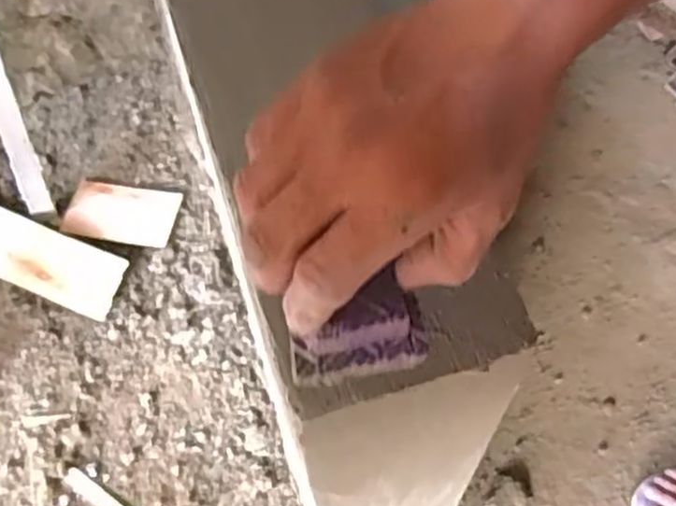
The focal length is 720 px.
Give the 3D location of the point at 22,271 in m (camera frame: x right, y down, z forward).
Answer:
(-0.499, 0.028, 1.180)

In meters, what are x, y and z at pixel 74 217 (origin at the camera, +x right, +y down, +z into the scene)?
(-0.431, -0.058, 1.212)

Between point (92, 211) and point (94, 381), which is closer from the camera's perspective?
point (94, 381)

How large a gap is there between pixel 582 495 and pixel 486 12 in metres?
0.884

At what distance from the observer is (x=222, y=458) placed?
1.017m

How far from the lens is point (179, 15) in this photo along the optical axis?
0.493 meters

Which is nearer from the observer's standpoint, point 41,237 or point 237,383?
point 237,383

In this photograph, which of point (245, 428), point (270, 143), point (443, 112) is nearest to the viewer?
point (443, 112)

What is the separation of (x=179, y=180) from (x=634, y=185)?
0.790 m

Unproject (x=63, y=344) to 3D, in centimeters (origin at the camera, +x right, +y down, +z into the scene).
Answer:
(-41.4, 13.7, 112.3)

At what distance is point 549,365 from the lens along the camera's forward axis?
1.079 meters

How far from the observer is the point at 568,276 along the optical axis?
3.812 ft

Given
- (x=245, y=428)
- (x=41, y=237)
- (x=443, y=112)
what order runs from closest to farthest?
(x=443, y=112) → (x=245, y=428) → (x=41, y=237)

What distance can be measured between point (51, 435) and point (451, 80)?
0.966 meters

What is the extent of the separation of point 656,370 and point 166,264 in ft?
2.564

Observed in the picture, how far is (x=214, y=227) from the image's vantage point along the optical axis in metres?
1.188

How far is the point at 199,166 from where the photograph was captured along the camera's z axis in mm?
1227

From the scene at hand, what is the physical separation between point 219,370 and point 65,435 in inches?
9.05

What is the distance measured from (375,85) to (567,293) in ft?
3.149

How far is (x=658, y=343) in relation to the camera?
1106 millimetres

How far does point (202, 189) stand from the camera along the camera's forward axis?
1219mm

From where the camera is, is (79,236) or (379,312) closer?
(379,312)

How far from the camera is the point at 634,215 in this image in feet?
4.002
